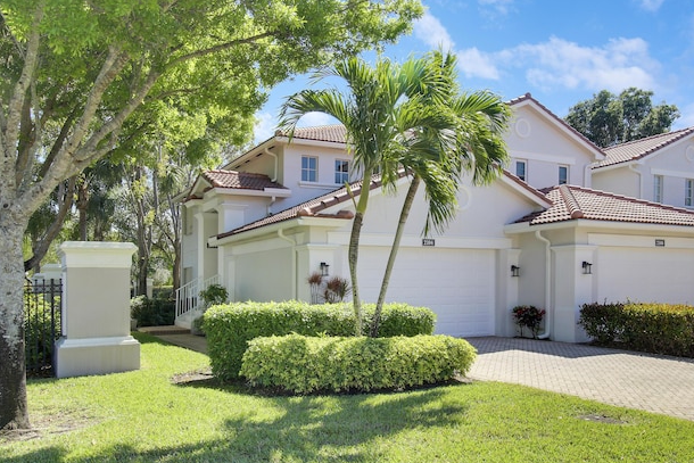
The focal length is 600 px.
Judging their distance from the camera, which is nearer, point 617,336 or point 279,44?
point 279,44

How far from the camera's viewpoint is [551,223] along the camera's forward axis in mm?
15002

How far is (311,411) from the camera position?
298 inches

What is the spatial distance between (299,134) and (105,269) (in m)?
10.3

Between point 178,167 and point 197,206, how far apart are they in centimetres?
829

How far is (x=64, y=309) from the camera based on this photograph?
34.8ft

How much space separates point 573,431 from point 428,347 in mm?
3082

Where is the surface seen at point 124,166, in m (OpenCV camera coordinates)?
(-10.30, -3.00, 27.53)

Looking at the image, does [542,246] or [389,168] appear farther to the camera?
[542,246]

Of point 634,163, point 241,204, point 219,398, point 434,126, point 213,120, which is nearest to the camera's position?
point 219,398

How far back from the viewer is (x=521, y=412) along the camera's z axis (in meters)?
7.41

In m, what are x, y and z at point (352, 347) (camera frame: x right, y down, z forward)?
(0.08, 1.77, 9.11)

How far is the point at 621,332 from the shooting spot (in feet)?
45.3

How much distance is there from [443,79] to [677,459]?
684cm

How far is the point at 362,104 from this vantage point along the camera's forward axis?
957 cm

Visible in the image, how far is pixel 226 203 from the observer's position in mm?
18743

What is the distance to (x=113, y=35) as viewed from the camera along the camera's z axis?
735 cm

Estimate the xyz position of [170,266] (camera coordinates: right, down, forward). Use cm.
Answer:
(-1366, 272, 4598)

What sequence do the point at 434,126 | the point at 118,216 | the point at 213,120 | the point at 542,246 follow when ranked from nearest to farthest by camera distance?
the point at 434,126 < the point at 213,120 < the point at 542,246 < the point at 118,216

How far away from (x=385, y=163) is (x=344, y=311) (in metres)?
2.89

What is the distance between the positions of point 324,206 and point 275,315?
14.1 feet

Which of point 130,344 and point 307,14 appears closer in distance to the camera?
point 307,14

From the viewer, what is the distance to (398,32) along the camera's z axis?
1022cm
